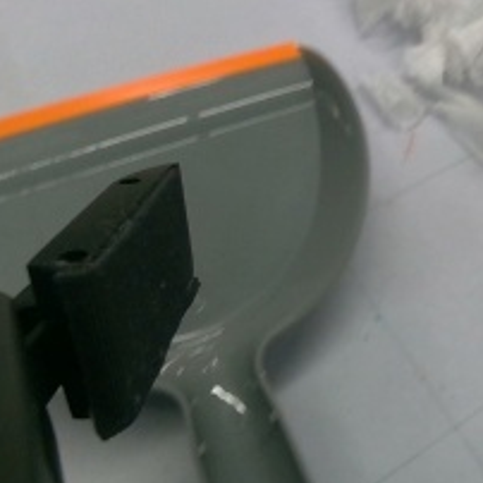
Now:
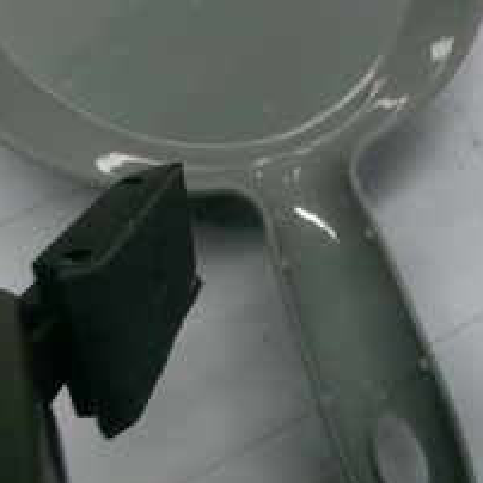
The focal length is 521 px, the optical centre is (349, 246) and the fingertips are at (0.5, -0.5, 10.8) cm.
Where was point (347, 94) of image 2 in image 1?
[267, 285]
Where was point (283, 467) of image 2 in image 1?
out of view
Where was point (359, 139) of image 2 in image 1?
[270, 328]
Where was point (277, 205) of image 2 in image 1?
[196, 393]
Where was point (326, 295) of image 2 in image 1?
[241, 473]
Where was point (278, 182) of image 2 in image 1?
[197, 374]
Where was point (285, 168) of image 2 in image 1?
[205, 360]
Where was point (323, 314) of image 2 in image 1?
out of view
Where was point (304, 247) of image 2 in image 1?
[222, 428]
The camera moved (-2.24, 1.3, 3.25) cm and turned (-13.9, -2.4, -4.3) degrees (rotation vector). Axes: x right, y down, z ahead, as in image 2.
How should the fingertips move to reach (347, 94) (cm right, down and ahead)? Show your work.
In image 1: (267, 285)
Lens distortion: small
With the camera's turn undone = (267, 285) rotated by (13.9, 2.4, 4.3) degrees = (290, 152)
Parallax in y = 152 - 94 = 58 px
Pixels from centre = 152 - 246 = -94 px
Depth = (focal length * move down - pixels from centre * move ahead) / parallax = (521 * 1.3 - (-94) * 3.25) / 58 = (677.3 - (-305.5)) / 58 = 982.8 / 58 = 16.9 cm
Right of the camera = (x - centre x) * depth / focal length = (347 - 349) * 16.9 / 521 = -0.1 cm
Down from the camera = (y - centre y) * depth / focal length = (94 - 246) * 16.9 / 521 = -4.9 cm
Offset = (right, down, depth) - fingertips = (-0.1, -4.9, 16.9) - (0.5, -0.5, 10.8) = (-0.6, -4.4, 6.1) cm
Between the fingers? no
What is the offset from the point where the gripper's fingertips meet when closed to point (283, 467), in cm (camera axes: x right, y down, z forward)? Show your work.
In image 1: out of view, so can't triangulate
Estimated depth: about 14.6 cm
Right of the camera = (x - centre x) * depth / focal length = (283 - 349) * 14.6 / 521 = -1.8 cm
Down from the camera = (y - centre y) * depth / focal length = (467 - 246) * 14.6 / 521 = 6.2 cm
Offset = (right, down, depth) - fingertips = (-1.8, 6.2, 14.6) - (0.5, -0.5, 10.8) = (-2.3, 6.7, 3.8) cm
Between the fingers? no
